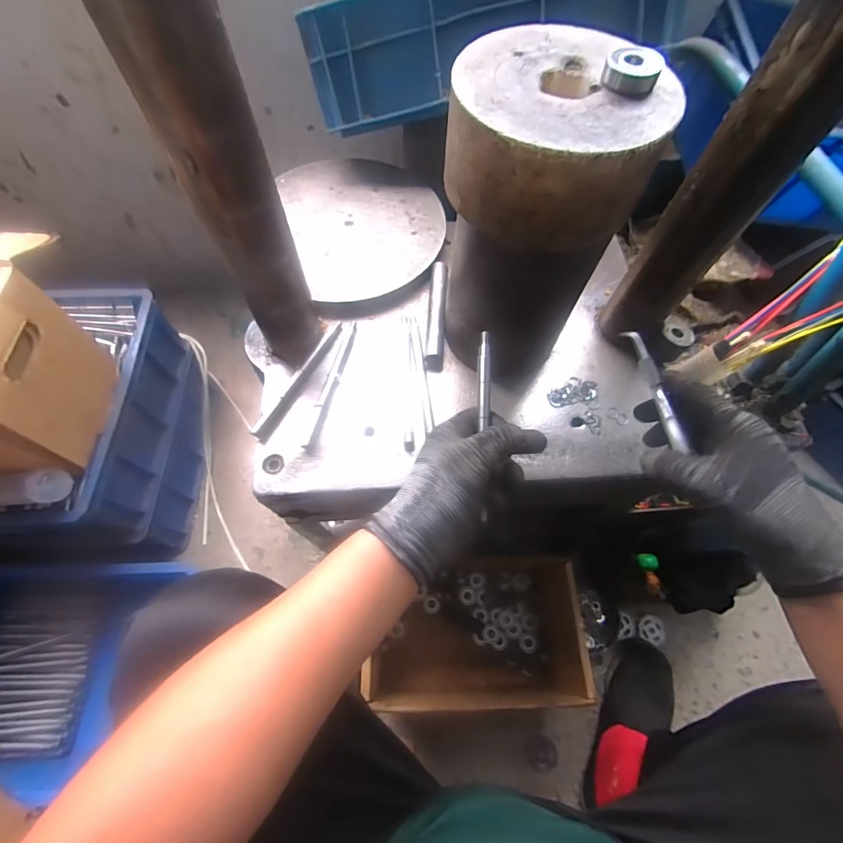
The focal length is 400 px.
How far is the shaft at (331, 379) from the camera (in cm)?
44.9
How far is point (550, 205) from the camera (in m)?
0.295
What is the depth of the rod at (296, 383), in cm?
44.8
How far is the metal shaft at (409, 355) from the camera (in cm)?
45.0
